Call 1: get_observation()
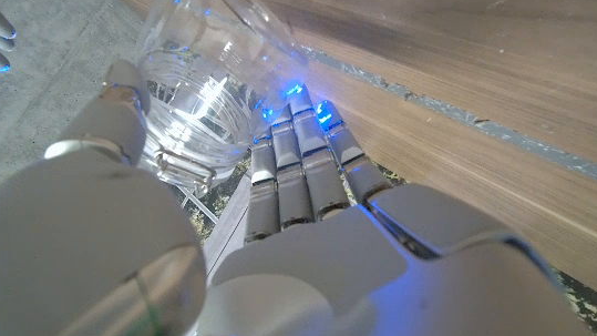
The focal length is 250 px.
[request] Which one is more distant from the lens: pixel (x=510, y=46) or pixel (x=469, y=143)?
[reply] pixel (x=469, y=143)
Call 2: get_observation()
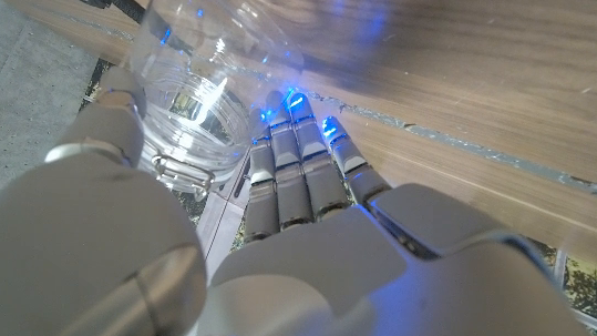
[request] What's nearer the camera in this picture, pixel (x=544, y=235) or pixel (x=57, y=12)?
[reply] pixel (x=544, y=235)
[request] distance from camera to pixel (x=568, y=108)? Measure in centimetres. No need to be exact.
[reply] 12 cm
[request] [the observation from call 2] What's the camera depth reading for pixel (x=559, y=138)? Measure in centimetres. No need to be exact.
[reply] 15 cm
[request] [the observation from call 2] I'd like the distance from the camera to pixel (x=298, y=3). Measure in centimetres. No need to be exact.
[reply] 13 cm
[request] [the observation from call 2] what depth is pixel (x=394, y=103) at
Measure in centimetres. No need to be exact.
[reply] 19 cm
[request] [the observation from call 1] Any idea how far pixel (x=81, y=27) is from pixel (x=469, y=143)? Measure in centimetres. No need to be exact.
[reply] 98 cm
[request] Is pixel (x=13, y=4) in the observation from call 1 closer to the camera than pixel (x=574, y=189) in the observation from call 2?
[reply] no
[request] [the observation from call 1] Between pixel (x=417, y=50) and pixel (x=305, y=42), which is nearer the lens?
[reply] pixel (x=417, y=50)
